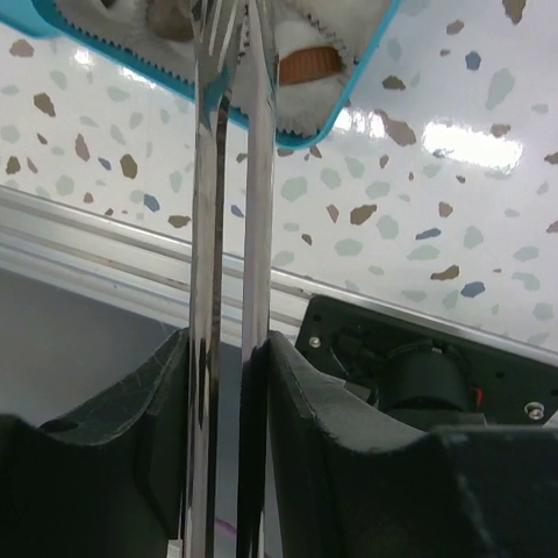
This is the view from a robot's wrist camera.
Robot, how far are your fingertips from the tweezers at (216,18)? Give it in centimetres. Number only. 9.5
